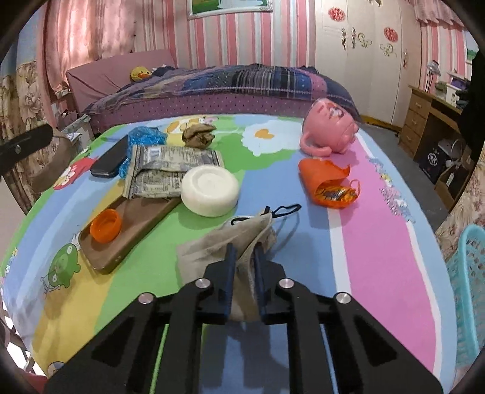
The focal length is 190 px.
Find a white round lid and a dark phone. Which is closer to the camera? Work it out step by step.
White round lid: at (209, 189), depth ≈ 18.1 cm
Dark phone: at (106, 166), depth ≈ 25.1 cm
Comparison: 18.1 < 25.1
Closer: white round lid
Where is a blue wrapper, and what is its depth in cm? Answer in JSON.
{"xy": [140, 136], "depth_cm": 23.4}
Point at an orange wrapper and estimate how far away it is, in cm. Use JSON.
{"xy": [322, 178], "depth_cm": 17.4}
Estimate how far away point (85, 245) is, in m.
0.148
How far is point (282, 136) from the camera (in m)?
0.311
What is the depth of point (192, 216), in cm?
18.4
